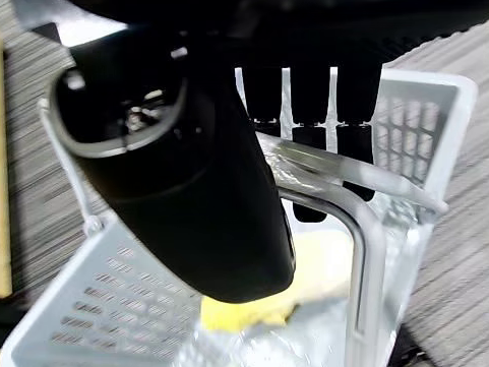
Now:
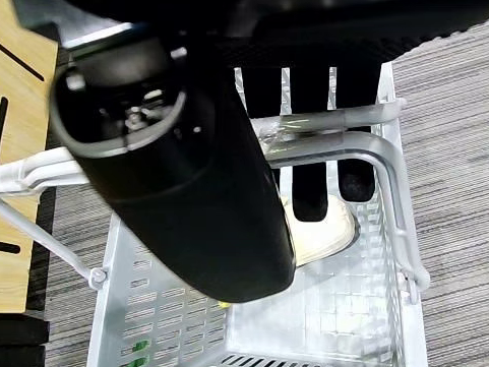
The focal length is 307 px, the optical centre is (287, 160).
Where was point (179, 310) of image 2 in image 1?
hidden
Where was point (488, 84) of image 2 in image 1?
hidden
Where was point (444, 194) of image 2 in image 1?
hidden
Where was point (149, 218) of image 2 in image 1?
on the gripper
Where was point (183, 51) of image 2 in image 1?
on the gripper
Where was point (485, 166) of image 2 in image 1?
hidden
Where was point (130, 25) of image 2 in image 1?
on the gripper
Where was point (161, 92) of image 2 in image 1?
on the gripper
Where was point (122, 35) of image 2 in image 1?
on the gripper
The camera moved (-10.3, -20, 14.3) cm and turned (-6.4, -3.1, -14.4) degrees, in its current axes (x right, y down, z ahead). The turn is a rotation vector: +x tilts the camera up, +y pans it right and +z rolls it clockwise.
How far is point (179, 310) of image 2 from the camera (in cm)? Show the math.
Match in image 1: hidden, so can't triangulate
Depth ≈ 35.0 cm
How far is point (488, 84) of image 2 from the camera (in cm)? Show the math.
Match in image 1: hidden, so can't triangulate
Depth ≈ 71.9 cm
